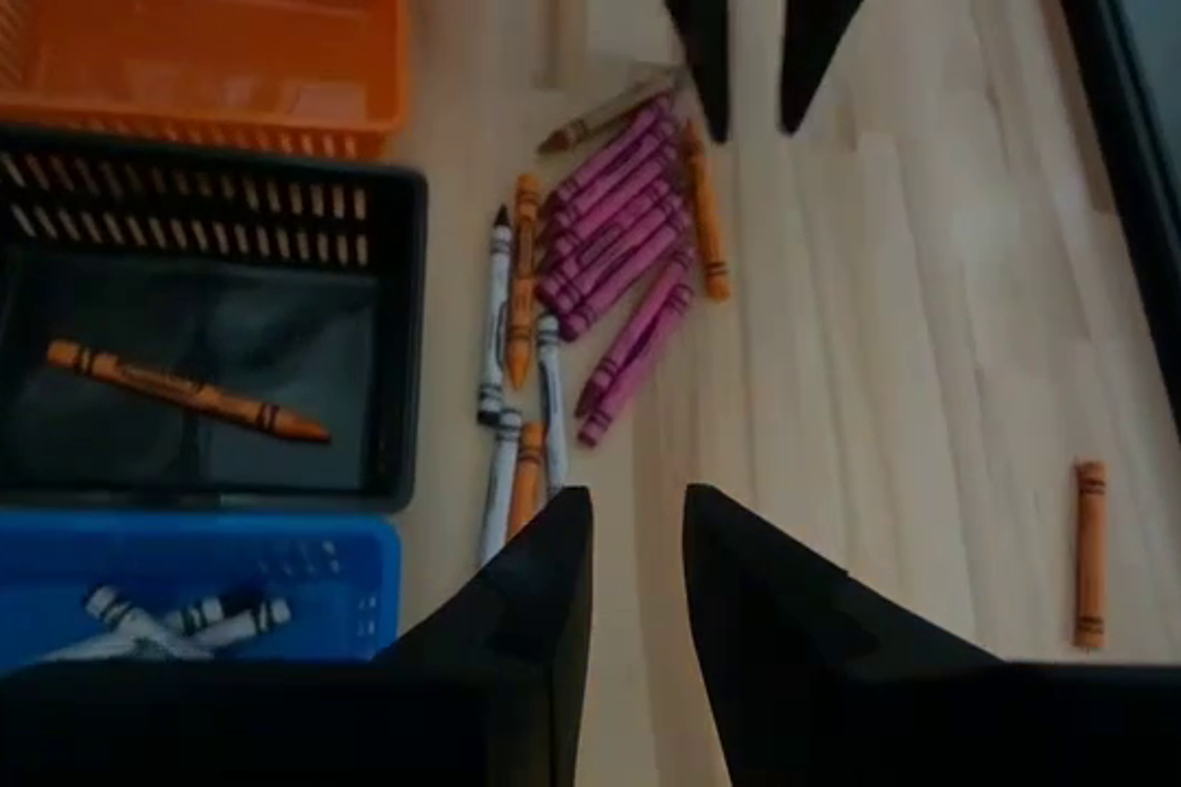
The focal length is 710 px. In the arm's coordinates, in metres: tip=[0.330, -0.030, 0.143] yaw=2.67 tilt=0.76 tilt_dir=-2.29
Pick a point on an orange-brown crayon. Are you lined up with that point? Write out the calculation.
Orange-brown crayon: at (95, 363)
Spot straight below the gripper: (506, 603)
Error right in the picture: about -0.140 m
Error up in the picture: about 0.071 m
Picture right, in the arm's axes = (cos(yaw), sin(yaw)) = (cos(2.67), sin(2.67)) = (-0.891, 0.454)
Picture up, in the arm's axes = (-sin(yaw), cos(yaw)) = (-0.454, -0.891)
Move = error right * picture right + error up * picture up = -0.140 * (-0.891, 0.454) + 0.071 * (-0.454, -0.891) = (0.093, -0.127) m
New position = tip + move = (0.330, -0.030) + (0.093, -0.127) = (0.423, -0.157) m
Distance to move = sqrt(0.093^2 + (-0.127)^2) = 0.157 m
Lined up (within 0.02 m)? 0.157 >= 0.02, so no
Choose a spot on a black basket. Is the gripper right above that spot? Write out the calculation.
Black basket: at (221, 263)
Spot straight below the gripper: (506, 603)
Error right in the picture: about -0.108 m
Error up in the picture: about 0.115 m
Picture right, in the arm's axes = (cos(yaw), sin(yaw)) = (cos(2.67), sin(2.67)) = (-0.891, 0.454)
Picture up, in the arm's axes = (-sin(yaw), cos(yaw)) = (-0.454, -0.891)
Move = error right * picture right + error up * picture up = -0.108 * (-0.891, 0.454) + 0.115 * (-0.454, -0.891) = (0.044, -0.151) m
New position = tip + move = (0.330, -0.030) + (0.044, -0.151) = (0.374, -0.181) m
Distance to move = sqrt(0.044^2 + (-0.151)^2) = 0.157 m
Lined up (within 0.02 m)? 0.157 >= 0.02, so no
